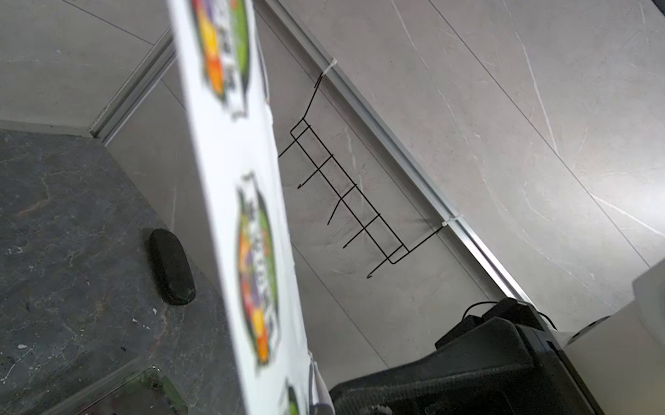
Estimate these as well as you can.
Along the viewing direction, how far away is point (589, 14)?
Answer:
approximately 0.694 metres
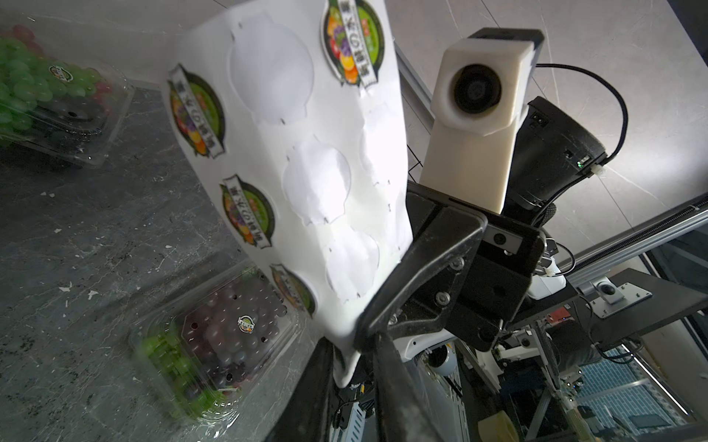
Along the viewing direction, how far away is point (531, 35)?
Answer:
approximately 0.100 metres
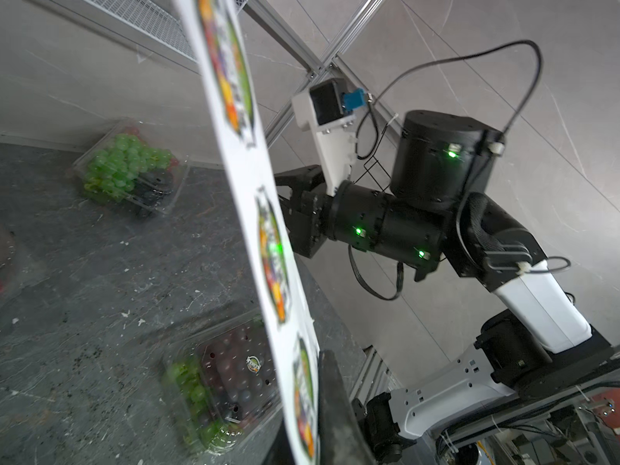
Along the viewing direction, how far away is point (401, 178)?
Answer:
approximately 0.212 metres
